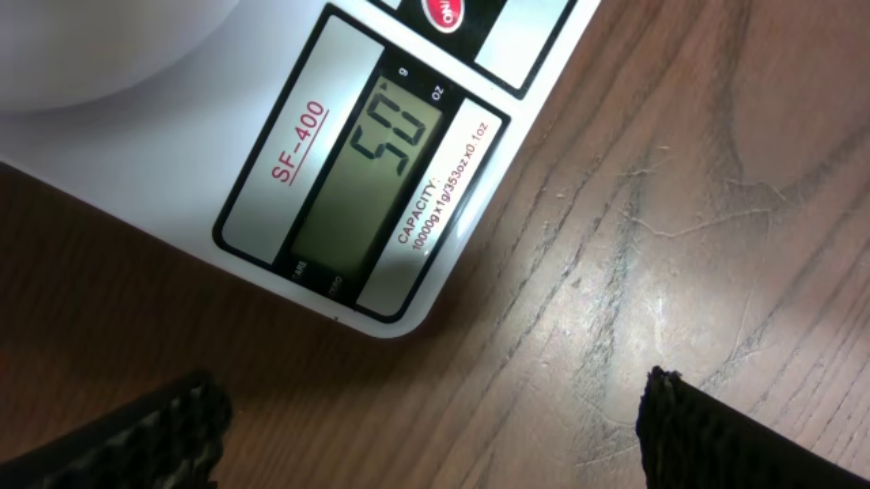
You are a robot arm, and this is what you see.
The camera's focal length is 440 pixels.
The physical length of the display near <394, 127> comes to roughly 0.05 m.
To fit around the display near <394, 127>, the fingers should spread 0.02 m.
